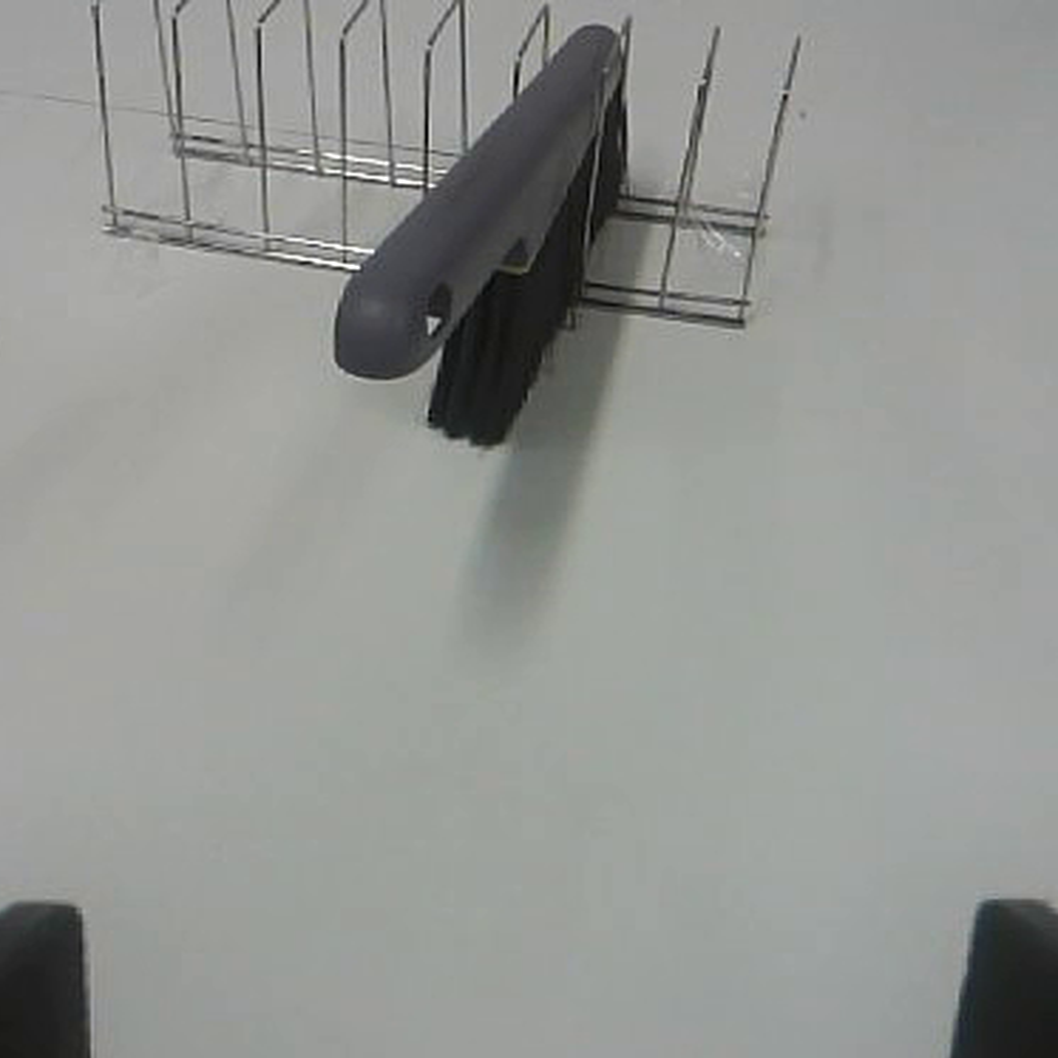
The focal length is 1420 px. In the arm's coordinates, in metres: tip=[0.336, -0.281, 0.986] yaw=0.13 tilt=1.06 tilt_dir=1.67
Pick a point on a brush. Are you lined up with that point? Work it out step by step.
Brush: at (480, 225)
Spot straight below the gripper: below the image
Error right in the image: about 0.001 m
Error up in the image: about 0.331 m
Image right, in the arm's axes = (cos(yaw), sin(yaw)) = (cos(0.13), sin(0.13)) = (0.992, 0.130)
Image up, in the arm's axes = (-sin(yaw), cos(yaw)) = (-0.130, 0.992)
Move = error right * image right + error up * image up = 0.001 * (0.992, 0.130) + 0.331 * (-0.130, 0.992) = (-0.042, 0.328) m
Goal = tip + move = (0.336, -0.281) + (-0.042, 0.328) = (0.294, 0.047) m
Length of the move = sqrt((-0.042)^2 + 0.328^2) = 0.331 m
Lined up (within 0.02 m)? 0.331 >= 0.02, so no
